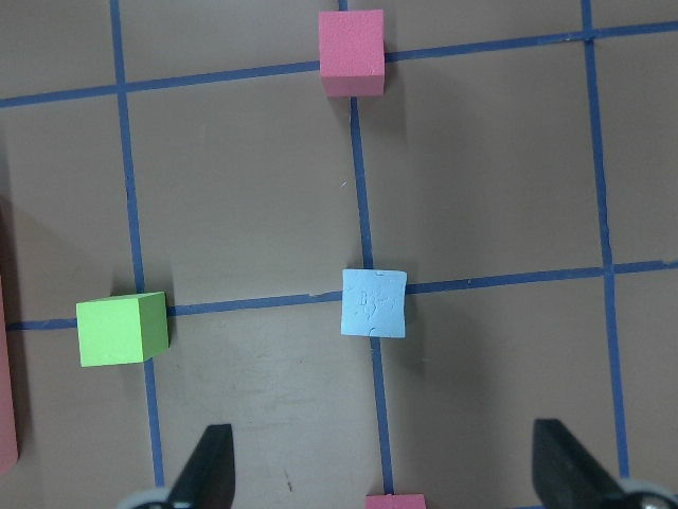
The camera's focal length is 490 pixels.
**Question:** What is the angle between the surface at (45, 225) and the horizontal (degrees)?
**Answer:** 0 deg

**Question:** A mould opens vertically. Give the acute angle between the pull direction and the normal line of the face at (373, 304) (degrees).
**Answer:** 0 deg

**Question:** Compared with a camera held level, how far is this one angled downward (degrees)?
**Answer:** 87 deg

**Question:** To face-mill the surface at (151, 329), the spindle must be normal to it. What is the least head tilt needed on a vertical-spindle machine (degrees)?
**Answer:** 89 deg

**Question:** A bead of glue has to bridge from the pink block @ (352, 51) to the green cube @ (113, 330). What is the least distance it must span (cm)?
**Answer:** 25.9cm

